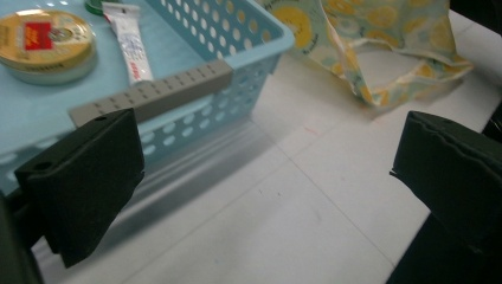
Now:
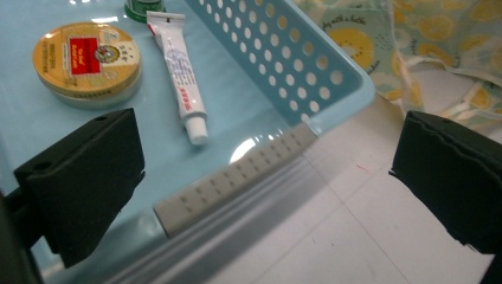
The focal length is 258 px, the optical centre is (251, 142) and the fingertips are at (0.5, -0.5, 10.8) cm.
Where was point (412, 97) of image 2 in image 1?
[348, 62]
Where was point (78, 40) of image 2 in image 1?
[33, 24]
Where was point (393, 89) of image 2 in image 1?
[336, 61]
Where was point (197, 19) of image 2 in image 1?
[153, 12]
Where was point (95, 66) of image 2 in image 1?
[48, 44]
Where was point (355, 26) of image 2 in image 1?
[291, 4]
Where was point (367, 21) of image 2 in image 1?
out of view
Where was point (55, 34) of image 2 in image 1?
[10, 19]
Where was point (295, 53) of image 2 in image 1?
[221, 14]
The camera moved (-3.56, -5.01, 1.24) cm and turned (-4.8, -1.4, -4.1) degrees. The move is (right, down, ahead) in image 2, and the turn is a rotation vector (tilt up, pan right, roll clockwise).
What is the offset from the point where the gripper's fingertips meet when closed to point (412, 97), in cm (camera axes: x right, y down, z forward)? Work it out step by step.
Same point in image 1: (348, 62)
Lens distortion: small
Corrected for the turn = (348, 62) rotated by (4.8, 1.4, 4.1) degrees = (365, 44)
Disparity in y = 44 - 97 = -53 px
Pixels from centre = 44 - 142 = -98 px
Depth = (focal length · move down - pixels from centre · move ahead) / disparity = (258 · (-5.01) - (-98) · 1.24) / (-53) = (-1292.58 - (-121.52)) / (-53) = -1171.06 / (-53) = 22.1 cm
Right of the camera ≈ 14.0 cm
Down from the camera ≈ -3.9 cm
From the fingertips = (right, down, depth) - fingertips = (14.0, -3.9, 22.1) - (0.5, -0.5, 10.8) = (13.5, -3.4, 11.3) cm
Between the fingers? no
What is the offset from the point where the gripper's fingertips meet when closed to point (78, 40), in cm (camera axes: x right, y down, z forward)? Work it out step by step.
Same point in image 1: (33, 24)
Lens distortion: small
Corrected for the turn = (33, 24) rotated by (4.8, 1.4, 4.1) degrees = (44, -16)
Disparity in y = -16 - 40 = -56 px
Pixels from centre = -16 - 142 = -158 px
Depth = (focal length · move down - pixels from centre · move ahead) / disparity = (258 · (-5.01) - (-158) · 1.24) / (-56) = (-1292.58 - (-195.92)) / (-56) = -1096.66 / (-56) = 19.6 cm
Right of the camera ≈ -13.3 cm
Down from the camera ≈ -7.8 cm
From the fingertips = (right, down, depth) - fingertips = (-13.3, -7.8, 19.6) - (0.5, -0.5, 10.8) = (-13.8, -7.3, 8.8) cm
Between the fingers? no
